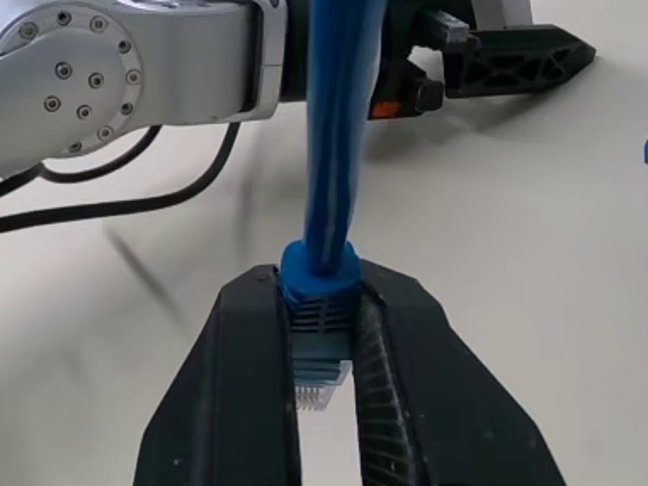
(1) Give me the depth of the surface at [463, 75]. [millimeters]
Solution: 275 mm
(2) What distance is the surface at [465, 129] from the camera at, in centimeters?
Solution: 30 cm
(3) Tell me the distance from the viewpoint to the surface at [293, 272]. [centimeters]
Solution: 9 cm
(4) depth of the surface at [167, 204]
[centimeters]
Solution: 33 cm
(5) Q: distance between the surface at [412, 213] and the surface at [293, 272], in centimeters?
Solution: 19 cm
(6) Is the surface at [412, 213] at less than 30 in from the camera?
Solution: Yes
